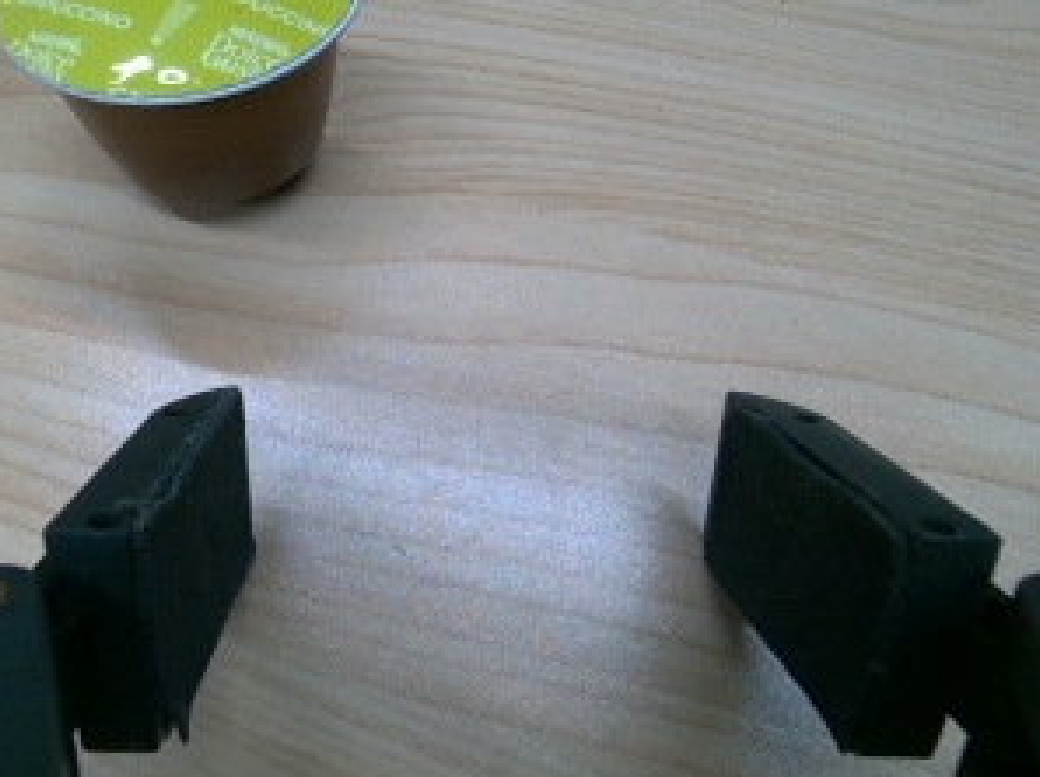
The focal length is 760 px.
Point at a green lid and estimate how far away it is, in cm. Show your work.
Pixel: (117, 50)
Edges: (5, 52), (320, 52)
Span in the image = 320 - 5 = 315 px
Real span ~ 4.2 cm
Depth = focal length * real span / span in the image = 760 * 4.2 / 315 = 10.1 cm
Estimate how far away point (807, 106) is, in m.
0.15
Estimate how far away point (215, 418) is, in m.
0.08
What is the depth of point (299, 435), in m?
0.11
